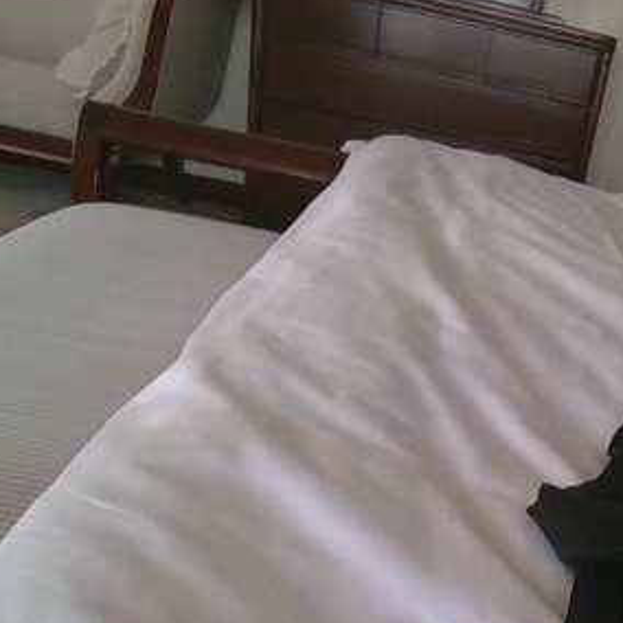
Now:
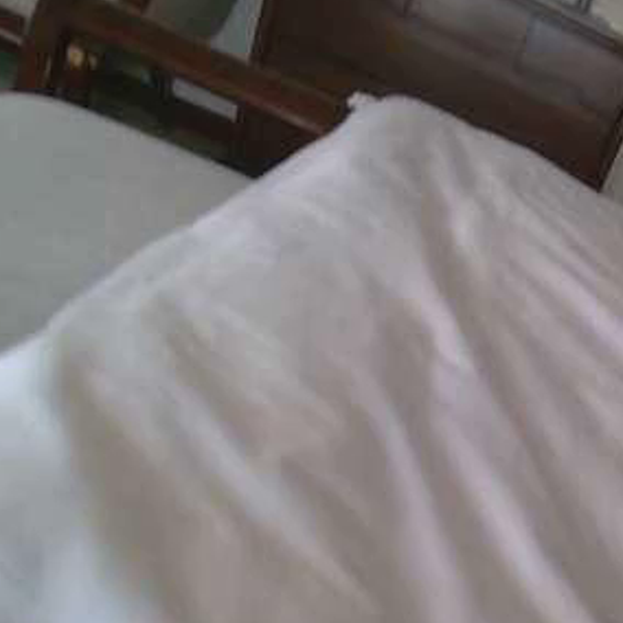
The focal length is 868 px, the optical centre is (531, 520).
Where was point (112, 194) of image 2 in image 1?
[172, 267]
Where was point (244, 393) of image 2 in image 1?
[317, 365]
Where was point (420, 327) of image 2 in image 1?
[427, 309]
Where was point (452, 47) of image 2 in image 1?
[425, 74]
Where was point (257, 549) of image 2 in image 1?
[346, 440]
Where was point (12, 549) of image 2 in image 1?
[217, 449]
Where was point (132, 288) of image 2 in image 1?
[225, 320]
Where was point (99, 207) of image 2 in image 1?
[165, 279]
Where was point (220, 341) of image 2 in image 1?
[293, 339]
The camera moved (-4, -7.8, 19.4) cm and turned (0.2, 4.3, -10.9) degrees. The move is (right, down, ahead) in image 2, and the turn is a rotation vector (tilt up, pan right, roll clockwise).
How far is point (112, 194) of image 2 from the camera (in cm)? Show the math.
In image 1: (172, 267)
Lens distortion: small
Without the rotation = (172, 267) rotated by (-0.2, -4.3, 10.9) degrees = (151, 191)
Shift in x = 151 - 112 = 39 px
Pixels from centre = 151 - 531 = -380 px
Depth = (focal length * move right - pixels from centre * move ahead) / shift = (868 * (-4) - (-380) * 19.4) / 39 = (-3472 - (-7372)) / 39 = 3900 / 39 = 100.0 cm
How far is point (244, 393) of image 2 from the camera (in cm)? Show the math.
In image 1: (317, 365)
Lens distortion: small
Without the rotation = (317, 365) rotated by (-0.2, -4.3, 10.9) degrees = (281, 320)
Shift in y = 320 - 393 = -73 px
Pixels from centre = 320 - 520 = -200 px
Depth = (focal length * move down - pixels from centre * move ahead) / shift = (868 * (-7.8) - (-200) * 19.4) / (-73) = (-6770.4 - (-3880)) / (-73) = -2890.4 / (-73) = 39.6 cm
